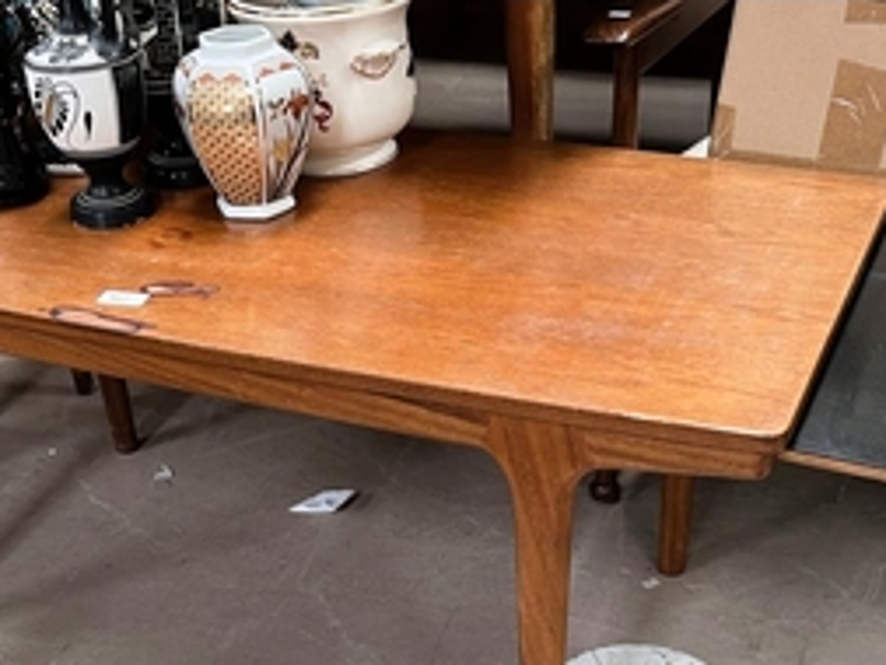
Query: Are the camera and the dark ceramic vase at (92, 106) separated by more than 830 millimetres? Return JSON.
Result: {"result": true}
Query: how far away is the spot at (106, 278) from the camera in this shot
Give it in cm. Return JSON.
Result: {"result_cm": 194.6}
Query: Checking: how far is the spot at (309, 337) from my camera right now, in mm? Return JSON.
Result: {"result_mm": 1815}
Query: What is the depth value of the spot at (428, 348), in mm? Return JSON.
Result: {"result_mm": 1783}
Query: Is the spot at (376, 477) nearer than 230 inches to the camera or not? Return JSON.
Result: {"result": true}
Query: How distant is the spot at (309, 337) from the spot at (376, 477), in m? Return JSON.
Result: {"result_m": 0.897}
